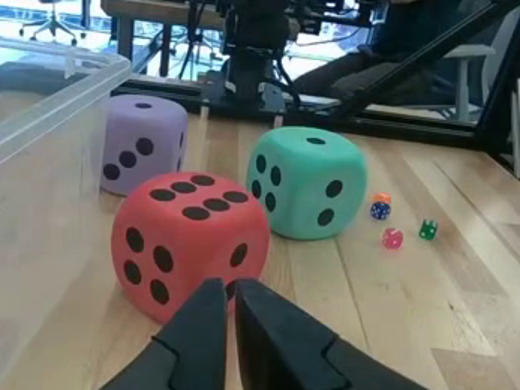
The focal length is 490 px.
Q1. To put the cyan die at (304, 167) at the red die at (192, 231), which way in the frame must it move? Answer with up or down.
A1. Down

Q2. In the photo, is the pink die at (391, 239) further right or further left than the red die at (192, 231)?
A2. Right

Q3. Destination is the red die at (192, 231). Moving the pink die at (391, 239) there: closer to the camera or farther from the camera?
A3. Closer

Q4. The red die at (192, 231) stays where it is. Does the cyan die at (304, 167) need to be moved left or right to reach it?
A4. Left

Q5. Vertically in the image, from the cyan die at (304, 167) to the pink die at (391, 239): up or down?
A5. Down

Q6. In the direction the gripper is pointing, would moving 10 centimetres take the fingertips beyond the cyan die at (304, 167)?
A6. No

